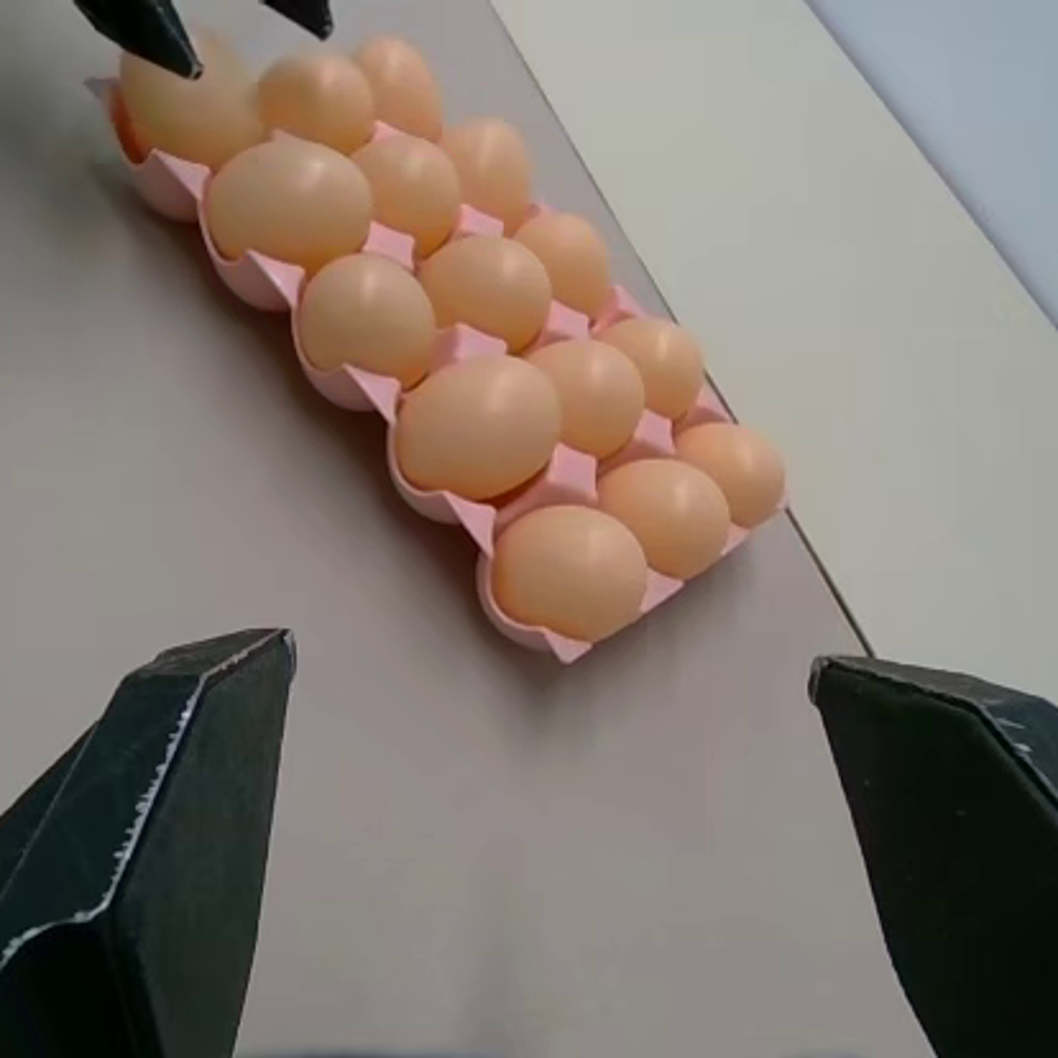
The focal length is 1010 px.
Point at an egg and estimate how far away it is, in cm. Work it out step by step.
Location: (479, 428)
Endpoints: (394, 428), (558, 428)
Apparent size = 558 - 394 = 164 px
Actual size ≈ 4.5 cm
Distance = focal length · actual size / apparent size = 1010 · 4.5 / 164 = 27.7 cm
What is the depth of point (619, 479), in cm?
30.0
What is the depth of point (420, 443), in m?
0.270
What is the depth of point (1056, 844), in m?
0.065
